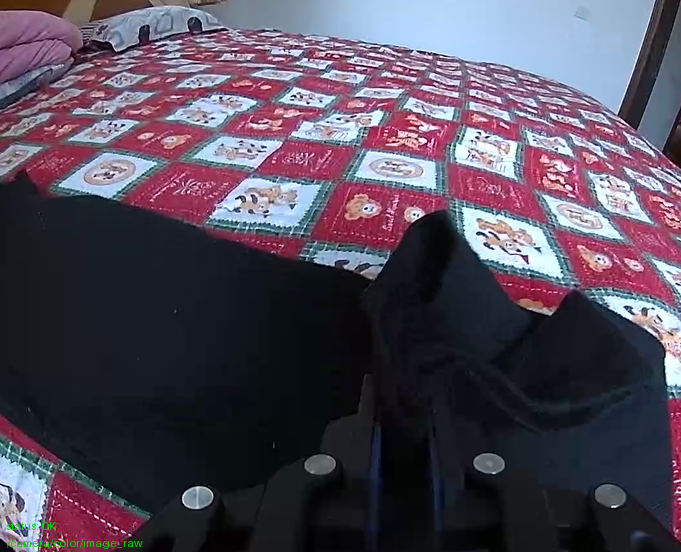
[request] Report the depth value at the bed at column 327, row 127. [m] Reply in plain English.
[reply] Depth: 0.473 meters.
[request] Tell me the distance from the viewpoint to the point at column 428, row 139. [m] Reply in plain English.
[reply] Close to 0.455 meters.
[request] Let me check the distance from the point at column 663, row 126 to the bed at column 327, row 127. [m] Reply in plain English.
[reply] Estimated: 4.297 meters.
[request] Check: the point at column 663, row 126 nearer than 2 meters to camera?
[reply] no
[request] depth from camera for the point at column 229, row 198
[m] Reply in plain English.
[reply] 0.312 meters from the camera.
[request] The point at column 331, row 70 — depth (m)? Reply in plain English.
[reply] 0.753 meters from the camera.
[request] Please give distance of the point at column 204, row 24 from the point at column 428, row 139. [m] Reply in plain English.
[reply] Around 1.253 meters.
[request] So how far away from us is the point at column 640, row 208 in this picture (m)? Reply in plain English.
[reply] Somewhere near 0.407 meters.
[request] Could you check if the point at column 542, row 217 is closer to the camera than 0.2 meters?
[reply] no
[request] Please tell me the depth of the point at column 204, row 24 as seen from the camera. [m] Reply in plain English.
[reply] The point at column 204, row 24 sits about 1.213 meters away.
